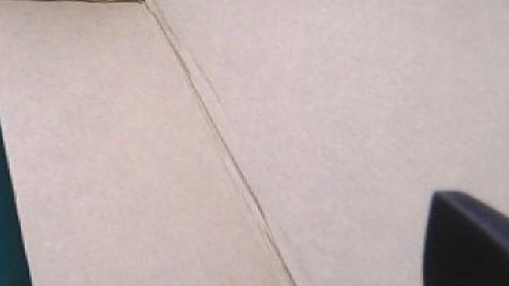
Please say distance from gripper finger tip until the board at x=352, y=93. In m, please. It measures 0.234 m.
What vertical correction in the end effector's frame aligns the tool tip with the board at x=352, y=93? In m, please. It's 0.056 m down.
